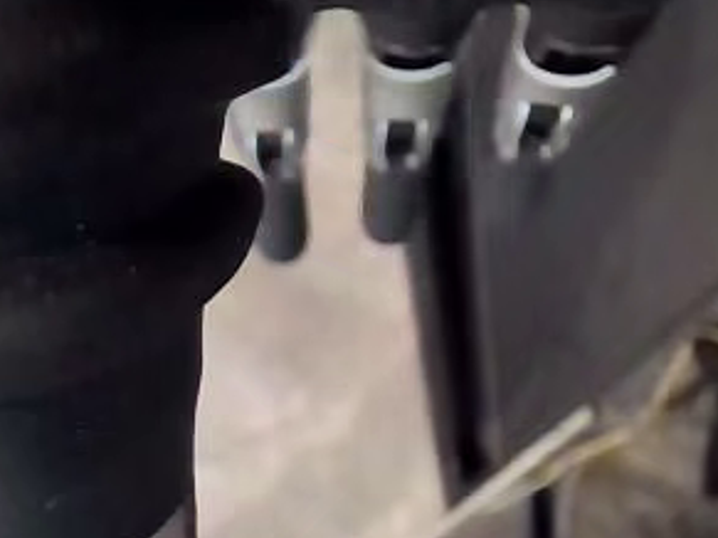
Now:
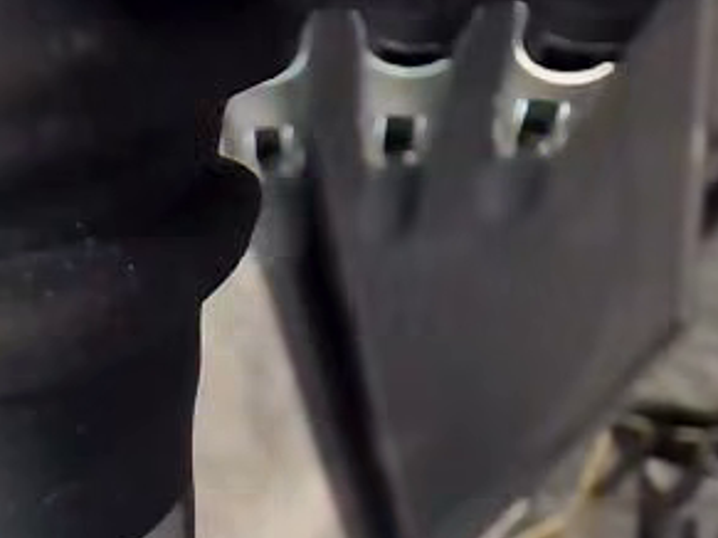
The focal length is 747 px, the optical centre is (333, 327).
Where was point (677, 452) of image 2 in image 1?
out of view
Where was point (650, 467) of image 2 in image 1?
out of view
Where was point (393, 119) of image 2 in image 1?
on the gripper
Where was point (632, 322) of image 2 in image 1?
out of view
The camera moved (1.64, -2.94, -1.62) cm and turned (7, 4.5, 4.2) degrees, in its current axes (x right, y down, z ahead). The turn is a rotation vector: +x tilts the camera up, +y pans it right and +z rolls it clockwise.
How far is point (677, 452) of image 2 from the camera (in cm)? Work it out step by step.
In image 1: out of view, so can't triangulate
Estimated depth ≈ 93.3 cm
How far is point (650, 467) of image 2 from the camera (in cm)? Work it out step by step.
In image 1: out of view, so can't triangulate
Estimated depth ≈ 97.7 cm
